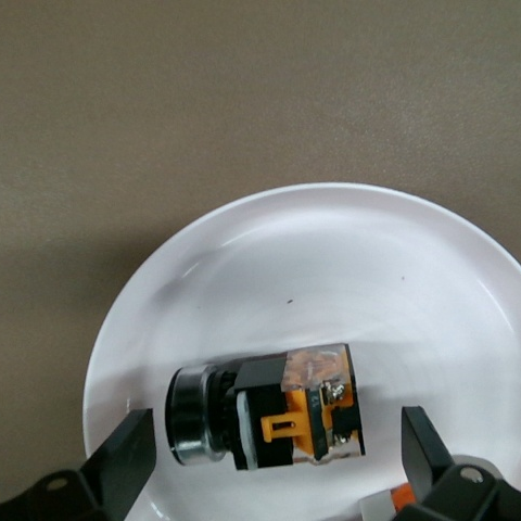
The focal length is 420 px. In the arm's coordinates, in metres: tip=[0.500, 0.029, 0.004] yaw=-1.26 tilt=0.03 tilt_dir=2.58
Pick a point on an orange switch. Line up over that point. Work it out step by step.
Orange switch: at (270, 421)
Spot straight below the gripper: (277, 415)
Offset right in the picture ≈ 0.000 m
Offset up in the picture ≈ 0.010 m
Picture right, in the arm's axes = (cos(yaw), sin(yaw)) = (cos(-1.26), sin(-1.26)) = (0.306, -0.952)
Picture up, in the arm's axes = (-sin(yaw), cos(yaw)) = (0.952, 0.306)
Move = offset right · picture right + offset up · picture up = 0.000 · (0.306, -0.952) + 0.010 · (0.952, 0.306) = (0.010, 0.003) m
Target = tip + move = (0.500, 0.029) + (0.010, 0.003) = (0.510, 0.032) m
Length of the move = √(0.010² + 0.003²) = 0.010 m
Lined up already (within 0.02 m)? 0.010 < 0.02, so yes
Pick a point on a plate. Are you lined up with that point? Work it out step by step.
Plate: at (335, 250)
Spot straight below the gripper: (277, 415)
Offset right in the picture ≈ 0.024 m
Offset up in the picture ≈ 0.064 m
Picture right, in the arm's axes = (cos(yaw), sin(yaw)) = (cos(-1.26), sin(-1.26)) = (0.306, -0.952)
Picture up, in the arm's axes = (-sin(yaw), cos(yaw)) = (0.952, 0.306)
Move = offset right · picture right + offset up · picture up = 0.024 · (0.306, -0.952) + 0.064 · (0.952, 0.306) = (0.068, -0.003) m
Target = tip + move = (0.500, 0.029) + (0.068, -0.003) = (0.568, 0.026) m
Length of the move = √(0.068² + (-0.003)²) = 0.068 m
Lined up (within 0.02 m)? 0.068 ≥ 0.02, so no
